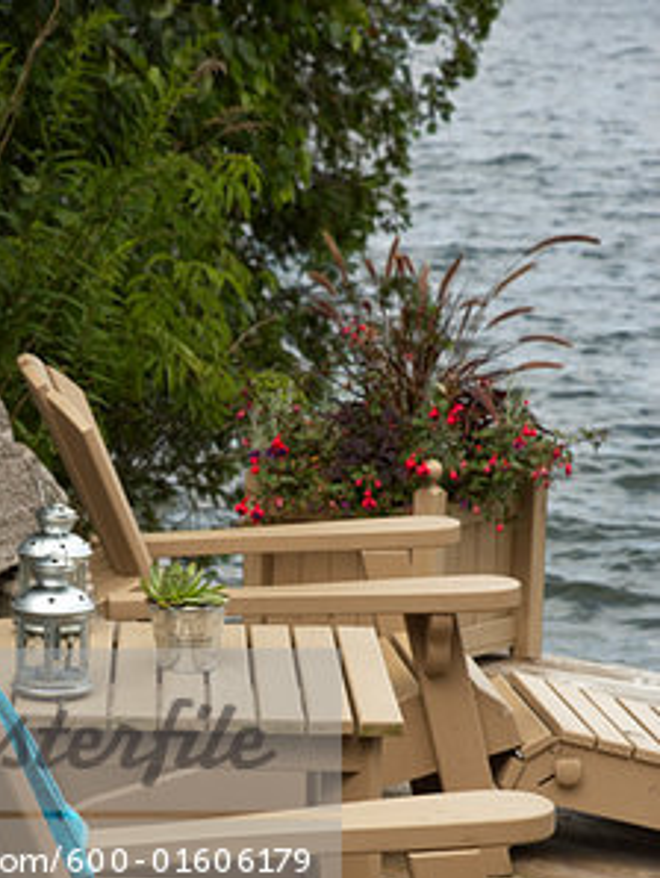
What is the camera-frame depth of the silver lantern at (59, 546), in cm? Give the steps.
Edges: (67, 504), (19, 591)
True size across the view ≈ 15.3 cm
Apparent size = √((67 - 19)² + (591 - 504)²) = 99 px
Focal length ≈ 3770 px
Depth = focal length · true size / apparent size = 3770 · 15.3 / 99 = 582.6 cm
